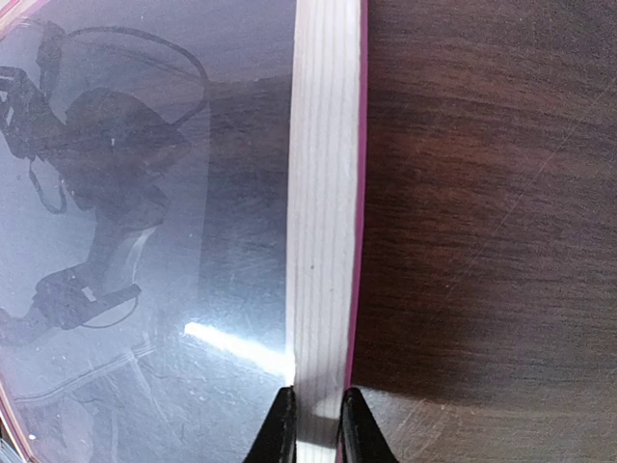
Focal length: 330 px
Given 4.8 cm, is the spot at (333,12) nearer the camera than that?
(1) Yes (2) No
(2)
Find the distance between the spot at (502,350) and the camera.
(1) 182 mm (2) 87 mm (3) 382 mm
(2)
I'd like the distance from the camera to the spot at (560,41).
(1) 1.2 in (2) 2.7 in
(2)
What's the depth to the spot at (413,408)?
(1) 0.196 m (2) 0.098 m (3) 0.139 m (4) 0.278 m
(2)
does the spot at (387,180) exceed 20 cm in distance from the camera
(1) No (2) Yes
(1)
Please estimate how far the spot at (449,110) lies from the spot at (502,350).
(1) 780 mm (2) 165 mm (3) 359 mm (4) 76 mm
(4)
